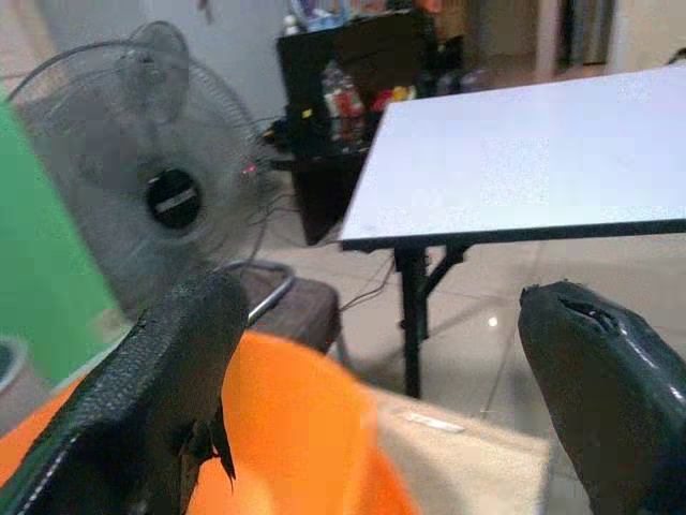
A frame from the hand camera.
Depth check: is point 548,99 in front of point 102,227 from the camera's point of view?
No

Depth check: is point 193,163 in front of point 432,488 from the camera's point of view?
No

Point 88,204 from point 124,82, distance? I need it in centimeters.
17.1

What's the range from the camera to point 124,82? I need it in centimeters.
58.5

Estimate depth: point 88,204. I need it in centimeters.
56.3

need distance point 432,488 to point 128,145
I need it in centimeters.
56.6

Say the depth of point 128,145. I need it in centimeters.
58.8

